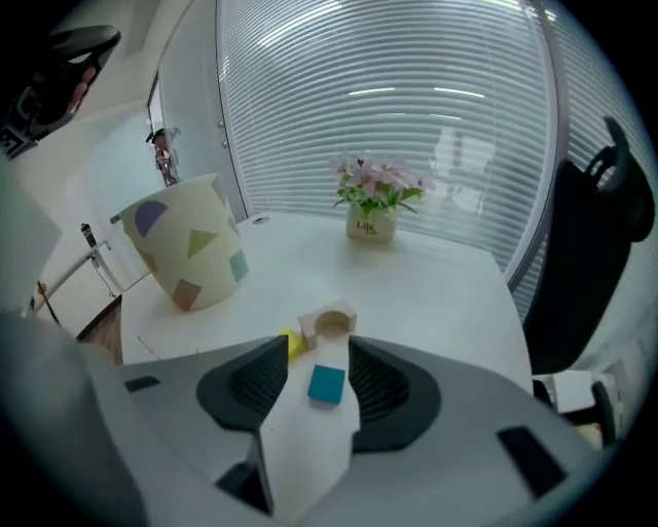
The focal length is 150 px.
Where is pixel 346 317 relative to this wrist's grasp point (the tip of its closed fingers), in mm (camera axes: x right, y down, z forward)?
(30, 9, 62)

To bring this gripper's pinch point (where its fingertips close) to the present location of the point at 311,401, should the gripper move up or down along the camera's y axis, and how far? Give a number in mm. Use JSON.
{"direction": "down", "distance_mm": 80}

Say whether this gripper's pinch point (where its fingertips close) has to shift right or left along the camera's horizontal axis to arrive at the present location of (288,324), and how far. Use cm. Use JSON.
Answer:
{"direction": "left", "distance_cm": 4.3}

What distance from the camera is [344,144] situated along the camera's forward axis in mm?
363

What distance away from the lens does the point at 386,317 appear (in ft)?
0.621

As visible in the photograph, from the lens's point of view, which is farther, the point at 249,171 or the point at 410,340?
the point at 249,171

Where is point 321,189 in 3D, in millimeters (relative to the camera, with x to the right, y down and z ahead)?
(-17, -234, 474)

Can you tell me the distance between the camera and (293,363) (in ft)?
0.494

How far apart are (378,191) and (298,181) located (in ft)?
1.101

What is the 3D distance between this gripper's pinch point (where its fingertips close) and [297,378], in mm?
78

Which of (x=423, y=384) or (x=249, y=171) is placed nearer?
(x=423, y=384)

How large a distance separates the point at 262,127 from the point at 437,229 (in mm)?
658

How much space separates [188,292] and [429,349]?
13.16 inches

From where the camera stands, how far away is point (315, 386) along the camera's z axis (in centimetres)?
12.2

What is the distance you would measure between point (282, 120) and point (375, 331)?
0.616 metres

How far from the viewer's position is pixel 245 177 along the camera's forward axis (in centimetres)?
59.7

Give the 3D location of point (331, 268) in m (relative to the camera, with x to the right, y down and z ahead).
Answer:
(0.009, 0.011, 0.283)

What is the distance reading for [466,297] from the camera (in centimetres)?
19.2

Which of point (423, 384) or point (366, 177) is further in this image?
point (366, 177)

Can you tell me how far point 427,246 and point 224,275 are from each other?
406mm

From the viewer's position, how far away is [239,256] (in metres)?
0.251

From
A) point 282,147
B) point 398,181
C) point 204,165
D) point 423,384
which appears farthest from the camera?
point 204,165

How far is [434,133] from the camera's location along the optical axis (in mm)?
249

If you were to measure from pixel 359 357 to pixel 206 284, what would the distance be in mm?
234

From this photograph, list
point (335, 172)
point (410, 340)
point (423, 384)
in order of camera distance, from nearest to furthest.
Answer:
point (423, 384) → point (410, 340) → point (335, 172)

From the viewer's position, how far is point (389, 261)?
0.929ft

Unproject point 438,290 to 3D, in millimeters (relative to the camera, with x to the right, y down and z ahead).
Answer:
(178, 45, 213)
